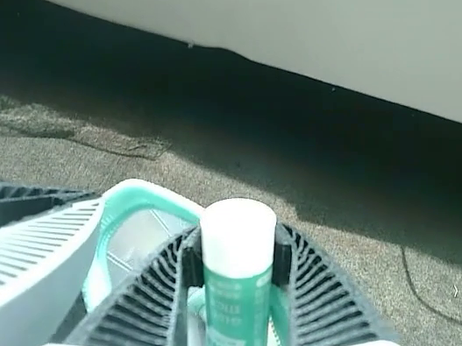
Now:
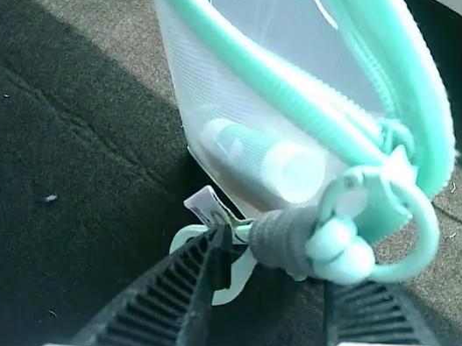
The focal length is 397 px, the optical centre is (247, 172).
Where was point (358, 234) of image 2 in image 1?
moved
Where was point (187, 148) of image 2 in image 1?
hidden
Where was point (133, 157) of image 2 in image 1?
hidden
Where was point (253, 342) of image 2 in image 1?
out of view
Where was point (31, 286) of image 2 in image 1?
out of view
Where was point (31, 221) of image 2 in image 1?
out of view
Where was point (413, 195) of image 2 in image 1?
moved
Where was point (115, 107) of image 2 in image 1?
hidden
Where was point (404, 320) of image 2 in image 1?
on the gripper
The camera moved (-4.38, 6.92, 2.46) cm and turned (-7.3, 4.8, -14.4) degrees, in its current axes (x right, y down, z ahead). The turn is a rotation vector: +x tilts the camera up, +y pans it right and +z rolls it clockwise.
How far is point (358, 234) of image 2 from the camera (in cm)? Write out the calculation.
Same point in image 1: it moved, so can't triangulate
Depth ≈ 10.0 cm
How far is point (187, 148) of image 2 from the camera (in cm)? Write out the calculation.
Same point in image 1: hidden, so can't triangulate
Depth ≈ 27.3 cm
